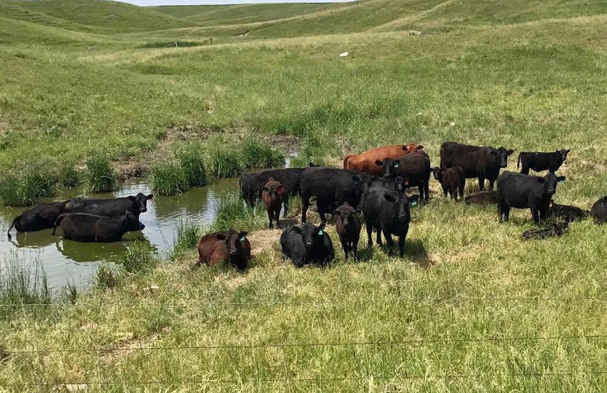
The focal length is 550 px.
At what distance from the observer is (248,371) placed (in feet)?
16.8

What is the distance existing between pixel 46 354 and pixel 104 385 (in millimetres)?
1362

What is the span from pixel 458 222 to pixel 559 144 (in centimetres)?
769

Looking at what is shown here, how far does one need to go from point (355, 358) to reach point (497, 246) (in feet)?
15.0

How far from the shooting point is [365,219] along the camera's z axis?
988cm

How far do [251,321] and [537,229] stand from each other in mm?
5517

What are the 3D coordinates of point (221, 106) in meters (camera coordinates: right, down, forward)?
(-3.94, -4.36, 26.47)

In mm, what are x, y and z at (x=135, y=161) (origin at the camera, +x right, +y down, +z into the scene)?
(-5582, -1150, 18219)

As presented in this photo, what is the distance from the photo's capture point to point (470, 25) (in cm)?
5084

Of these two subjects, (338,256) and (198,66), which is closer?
(338,256)

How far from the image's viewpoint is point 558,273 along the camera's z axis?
24.1 feet

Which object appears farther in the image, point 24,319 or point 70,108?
point 70,108

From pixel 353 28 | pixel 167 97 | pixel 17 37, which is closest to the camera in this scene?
pixel 167 97

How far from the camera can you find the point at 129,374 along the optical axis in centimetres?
512

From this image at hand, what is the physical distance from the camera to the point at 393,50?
135 ft

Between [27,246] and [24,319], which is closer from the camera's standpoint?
[24,319]

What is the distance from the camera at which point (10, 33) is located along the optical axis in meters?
59.2

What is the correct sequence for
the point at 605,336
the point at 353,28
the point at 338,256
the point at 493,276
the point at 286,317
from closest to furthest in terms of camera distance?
1. the point at 605,336
2. the point at 286,317
3. the point at 493,276
4. the point at 338,256
5. the point at 353,28

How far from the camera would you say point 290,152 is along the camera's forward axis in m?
19.8

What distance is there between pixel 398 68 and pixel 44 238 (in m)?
27.1

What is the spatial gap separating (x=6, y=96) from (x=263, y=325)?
21.1 metres

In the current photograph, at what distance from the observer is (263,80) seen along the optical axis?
33906 millimetres

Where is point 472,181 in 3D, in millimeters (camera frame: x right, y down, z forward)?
(4493, -389, 14602)
